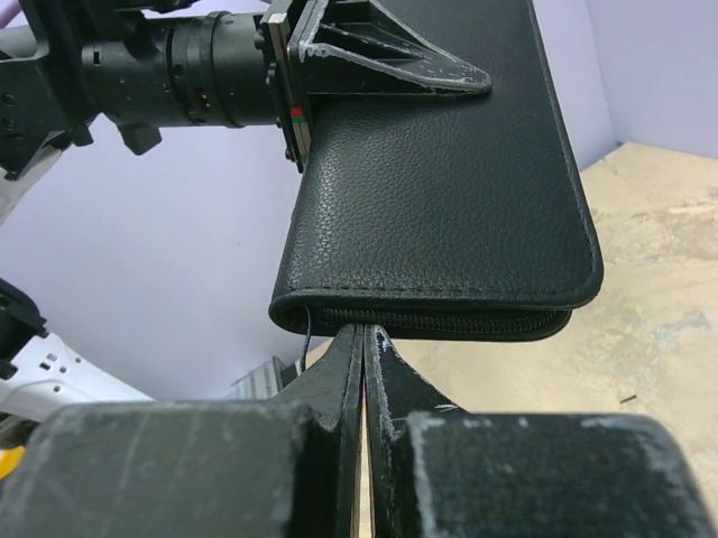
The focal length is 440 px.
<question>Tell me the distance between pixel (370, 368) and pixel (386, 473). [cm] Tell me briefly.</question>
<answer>The vector from pixel (370, 368) to pixel (386, 473) has a length of 4.7 cm.</answer>
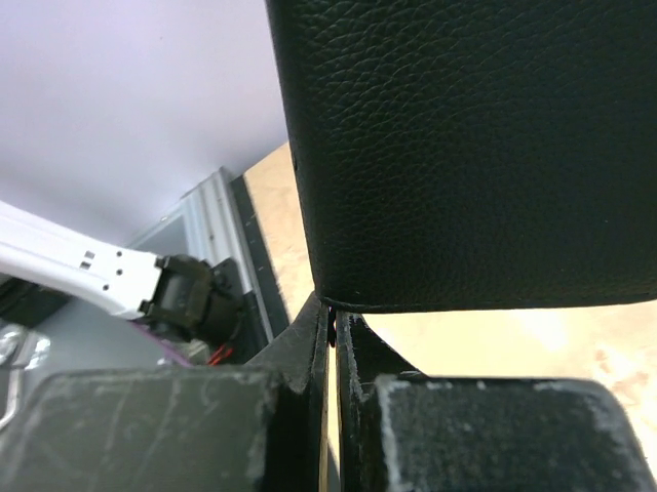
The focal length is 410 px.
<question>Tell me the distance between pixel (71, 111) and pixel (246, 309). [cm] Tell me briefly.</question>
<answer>The vector from pixel (71, 111) to pixel (246, 309) has a length of 36.5 cm.</answer>
